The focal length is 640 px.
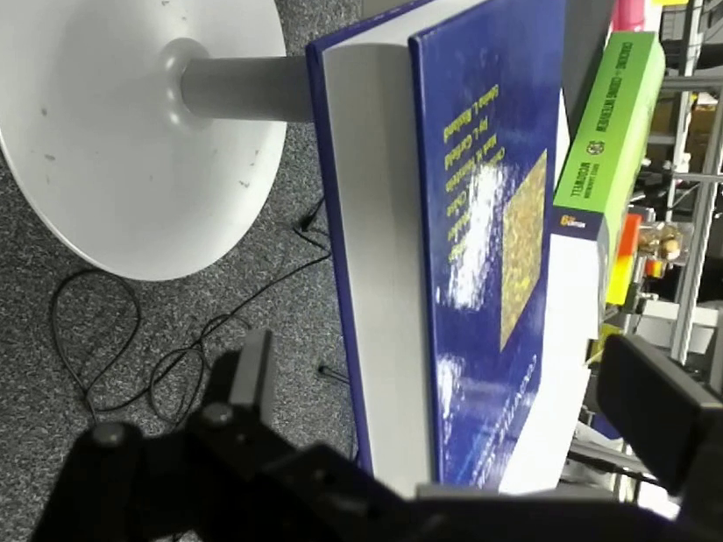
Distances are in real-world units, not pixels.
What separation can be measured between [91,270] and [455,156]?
0.83 m

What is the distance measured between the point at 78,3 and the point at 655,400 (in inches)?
33.06

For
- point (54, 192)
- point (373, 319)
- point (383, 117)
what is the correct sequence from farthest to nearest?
point (54, 192)
point (373, 319)
point (383, 117)

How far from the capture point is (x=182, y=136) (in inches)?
37.53

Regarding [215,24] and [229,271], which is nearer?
[215,24]

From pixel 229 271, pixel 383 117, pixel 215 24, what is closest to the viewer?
pixel 383 117

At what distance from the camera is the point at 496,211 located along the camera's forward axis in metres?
0.25

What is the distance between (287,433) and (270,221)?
1.584ft

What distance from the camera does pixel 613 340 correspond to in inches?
6.33

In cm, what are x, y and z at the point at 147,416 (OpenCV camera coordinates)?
(-35.4, 24.1, 103.2)

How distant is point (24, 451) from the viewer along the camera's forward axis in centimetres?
85.0

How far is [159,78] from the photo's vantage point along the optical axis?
2.959 ft

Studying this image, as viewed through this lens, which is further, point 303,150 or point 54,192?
point 303,150

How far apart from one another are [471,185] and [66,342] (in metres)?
0.82

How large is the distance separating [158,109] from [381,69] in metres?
0.81

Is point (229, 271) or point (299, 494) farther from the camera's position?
point (229, 271)

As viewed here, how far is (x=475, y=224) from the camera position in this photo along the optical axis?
227mm

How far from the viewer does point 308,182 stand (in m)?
1.36

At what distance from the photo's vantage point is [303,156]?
1339 millimetres

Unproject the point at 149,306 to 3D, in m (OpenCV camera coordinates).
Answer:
(-0.343, 0.058, 1.011)

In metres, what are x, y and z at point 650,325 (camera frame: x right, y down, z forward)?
(0.848, 0.161, 1.926)

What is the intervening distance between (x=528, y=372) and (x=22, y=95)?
69.1 cm

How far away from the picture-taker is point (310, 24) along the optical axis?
128.3 cm
